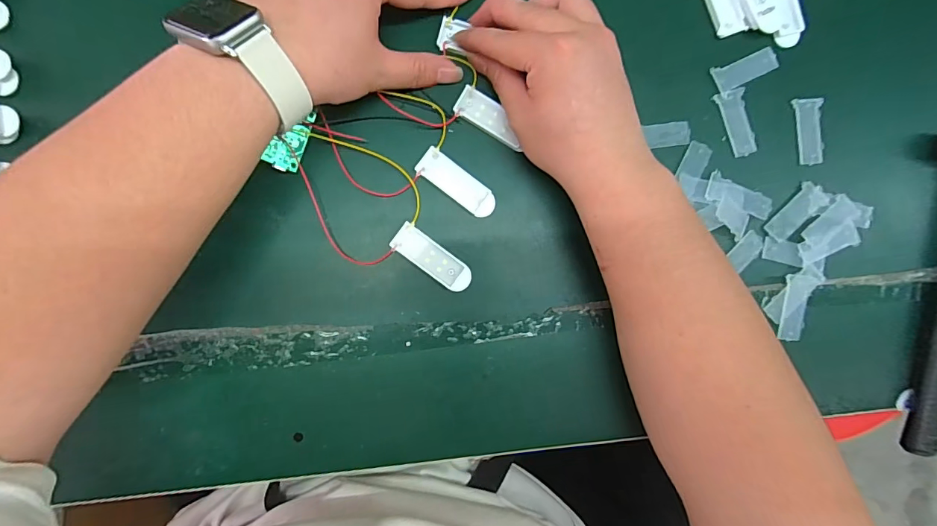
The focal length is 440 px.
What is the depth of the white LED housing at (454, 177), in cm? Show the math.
Edges: (421, 158), (494, 210)
Real size ≈ 6.0 cm
Size in the image = √((494 − 421)² + (210 − 158)²) = 90 px
Distance from the camera = focal length × real size ÷ size in the image = 440 × 6.0 ÷ 90 = 29.3 cm
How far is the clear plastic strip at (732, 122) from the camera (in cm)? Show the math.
Edges: (728, 90), (747, 156)
Real size ≈ 4.9 cm
Size in the image = √((747 − 728)² + (156 − 90)²) = 69 px
Distance from the camera = focal length × real size ÷ size in the image = 440 × 4.9 ÷ 69 = 31.2 cm
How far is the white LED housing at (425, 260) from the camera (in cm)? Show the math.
Edges: (396, 232), (469, 286)
Real size ≈ 6.0 cm
Size in the image = √((469 − 396)² + (286 − 232)²) = 91 px
Distance from the camera = focal length × real size ÷ size in the image = 440 × 6.0 ÷ 91 = 29.0 cm
